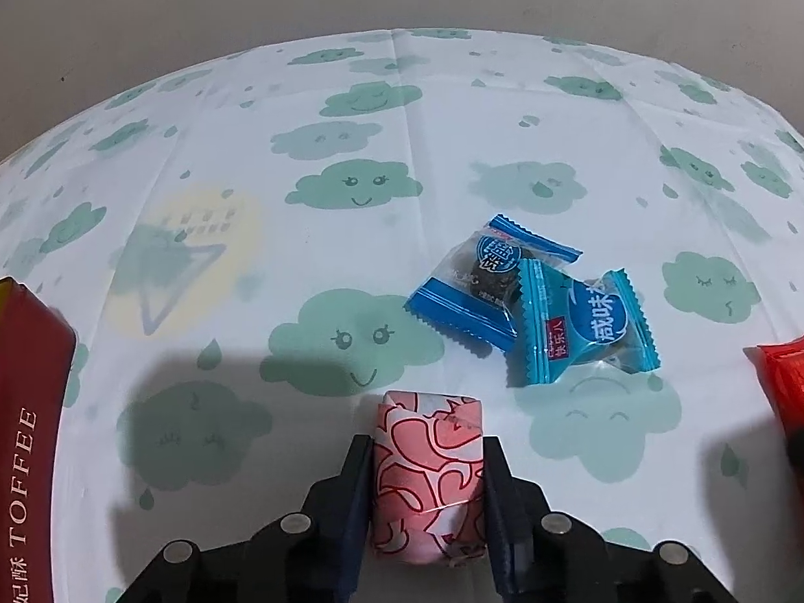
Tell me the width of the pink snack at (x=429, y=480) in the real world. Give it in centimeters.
2.9 cm.
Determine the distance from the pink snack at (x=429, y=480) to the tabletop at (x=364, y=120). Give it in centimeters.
21.8 cm.
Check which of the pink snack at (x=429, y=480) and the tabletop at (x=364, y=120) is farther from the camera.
The tabletop.
